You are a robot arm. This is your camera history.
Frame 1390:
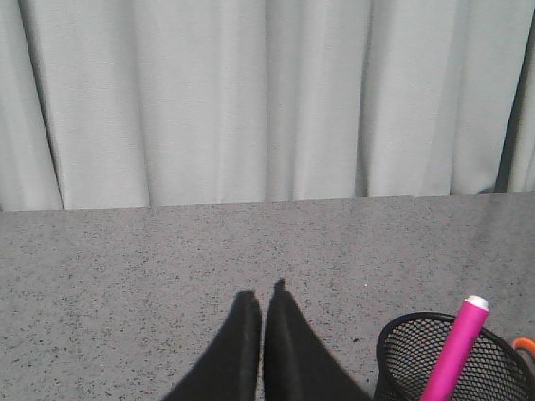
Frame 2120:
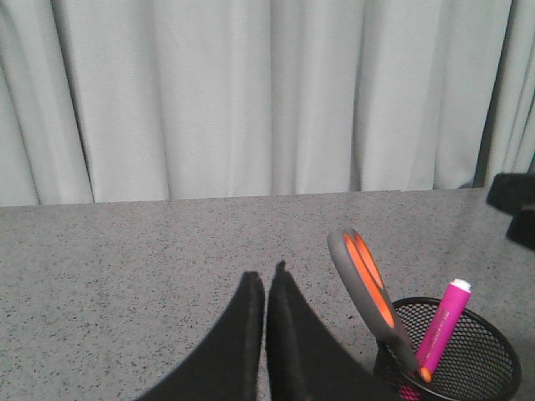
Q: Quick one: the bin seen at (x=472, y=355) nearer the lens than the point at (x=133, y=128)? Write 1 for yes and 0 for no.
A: 1
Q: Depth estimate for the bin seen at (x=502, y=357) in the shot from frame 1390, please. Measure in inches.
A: 11.8 inches
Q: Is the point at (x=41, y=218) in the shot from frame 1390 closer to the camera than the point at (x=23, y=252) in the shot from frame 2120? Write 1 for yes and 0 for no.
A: 0
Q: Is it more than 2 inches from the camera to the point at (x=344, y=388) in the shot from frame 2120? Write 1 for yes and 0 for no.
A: 1
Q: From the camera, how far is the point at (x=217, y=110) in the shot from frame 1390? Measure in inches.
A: 22.9 inches
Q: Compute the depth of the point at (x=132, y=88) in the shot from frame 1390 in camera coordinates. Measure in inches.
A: 21.8 inches
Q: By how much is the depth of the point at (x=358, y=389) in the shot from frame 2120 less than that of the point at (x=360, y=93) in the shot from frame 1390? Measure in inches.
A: 22.7 inches
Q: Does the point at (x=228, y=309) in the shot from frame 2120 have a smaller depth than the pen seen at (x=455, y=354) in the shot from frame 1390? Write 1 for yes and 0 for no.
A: 1
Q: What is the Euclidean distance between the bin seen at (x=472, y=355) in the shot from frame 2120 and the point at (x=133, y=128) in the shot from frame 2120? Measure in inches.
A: 18.2 inches
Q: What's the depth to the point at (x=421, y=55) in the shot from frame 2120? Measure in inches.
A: 23.6 inches
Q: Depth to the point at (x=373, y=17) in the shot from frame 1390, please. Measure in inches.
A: 23.5 inches
